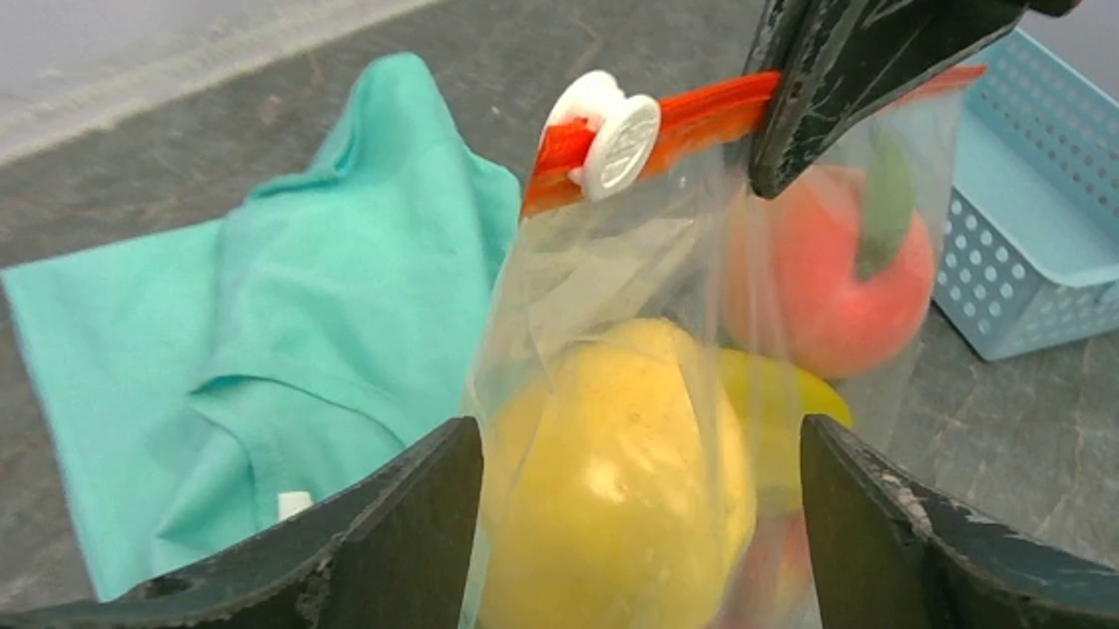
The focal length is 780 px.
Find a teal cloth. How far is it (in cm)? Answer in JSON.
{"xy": [249, 357], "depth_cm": 37.1}
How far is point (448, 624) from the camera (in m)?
0.124
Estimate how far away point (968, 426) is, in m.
0.456
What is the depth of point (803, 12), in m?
0.149
